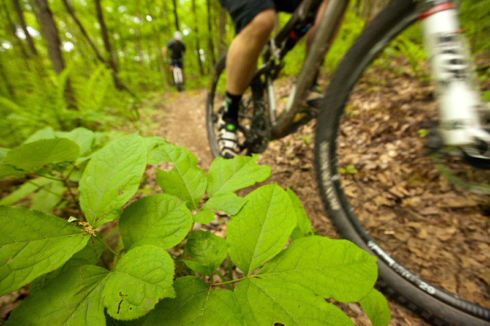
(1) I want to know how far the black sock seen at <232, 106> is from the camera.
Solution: 72.6 cm
